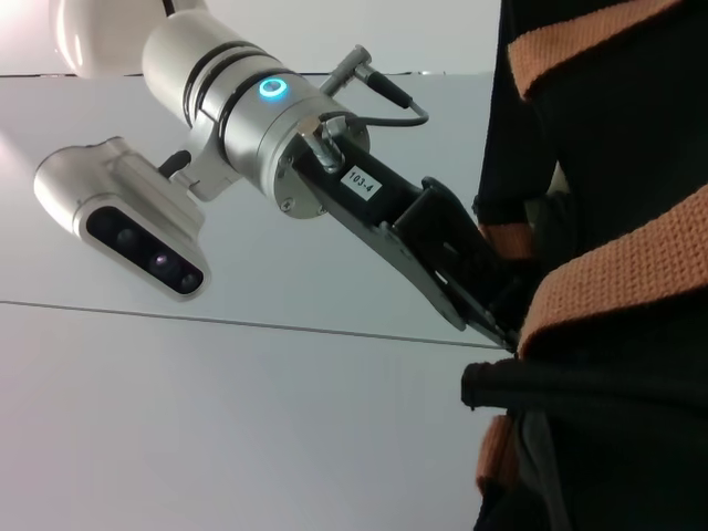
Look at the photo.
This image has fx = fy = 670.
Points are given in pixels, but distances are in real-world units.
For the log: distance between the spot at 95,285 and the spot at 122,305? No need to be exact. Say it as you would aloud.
Five centimetres

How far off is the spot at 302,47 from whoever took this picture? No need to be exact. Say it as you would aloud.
Eighty-five centimetres

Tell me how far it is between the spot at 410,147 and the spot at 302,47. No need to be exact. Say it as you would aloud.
Twenty-one centimetres

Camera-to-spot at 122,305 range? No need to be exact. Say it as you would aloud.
Seventy-two centimetres

